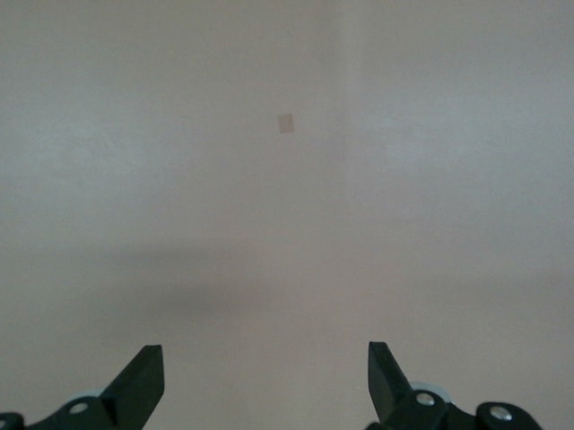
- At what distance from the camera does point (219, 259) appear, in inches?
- 23.3 inches
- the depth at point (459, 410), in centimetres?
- 10.8 centimetres
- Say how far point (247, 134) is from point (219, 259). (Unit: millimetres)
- 213 millimetres
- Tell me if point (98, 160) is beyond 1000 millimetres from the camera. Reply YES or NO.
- NO
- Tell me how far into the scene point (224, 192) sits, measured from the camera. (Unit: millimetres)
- 578 millimetres
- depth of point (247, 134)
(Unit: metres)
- 0.567 metres
